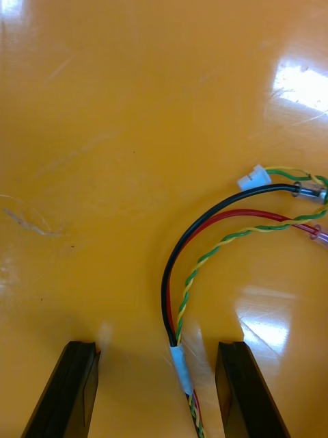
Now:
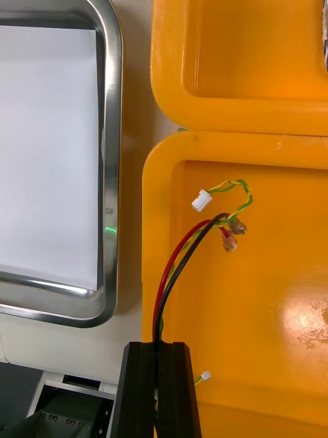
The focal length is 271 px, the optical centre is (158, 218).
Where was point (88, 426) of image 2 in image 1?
out of view
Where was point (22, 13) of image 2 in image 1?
out of view
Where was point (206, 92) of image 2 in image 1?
out of view
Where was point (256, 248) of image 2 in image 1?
out of view
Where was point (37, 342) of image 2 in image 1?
out of view
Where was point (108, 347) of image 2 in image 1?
out of view
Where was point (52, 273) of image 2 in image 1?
out of view
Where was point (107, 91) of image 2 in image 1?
out of view
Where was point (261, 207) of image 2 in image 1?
out of view
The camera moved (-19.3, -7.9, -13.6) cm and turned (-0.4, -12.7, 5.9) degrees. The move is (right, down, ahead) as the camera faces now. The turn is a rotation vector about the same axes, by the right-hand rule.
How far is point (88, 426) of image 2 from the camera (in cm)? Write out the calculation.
Match in image 1: out of view, so can't triangulate
Estimated depth ≈ 50.3 cm
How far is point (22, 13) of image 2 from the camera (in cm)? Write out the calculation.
Match in image 1: out of view, so can't triangulate
Estimated depth ≈ 18.0 cm
